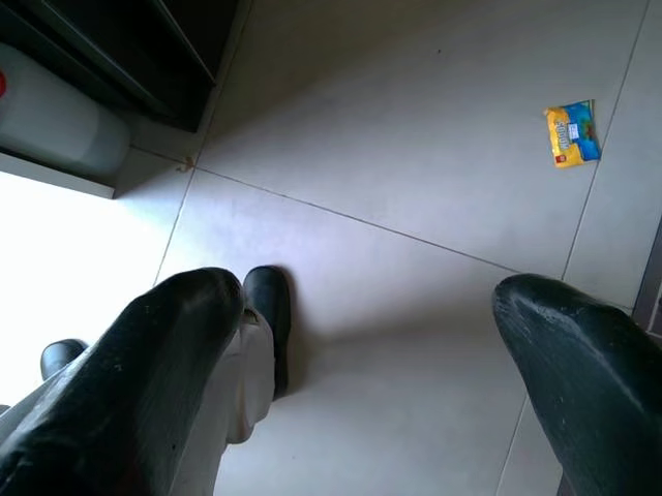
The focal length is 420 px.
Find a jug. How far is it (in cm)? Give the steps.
Position in the image: (51, 125)
Edges: (25, 157), (72, 86)
Span in pixels = sqrt((72 - 25)**2 + (157 - 86)**2) = 85 px
Real span ~ 10.0 cm
Distance from the camera = focal length * real span / span in pixels = 420 * 10.0 / 85 = 49.4 cm
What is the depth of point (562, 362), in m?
0.074
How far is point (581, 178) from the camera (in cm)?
62.3
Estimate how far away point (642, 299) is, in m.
0.615
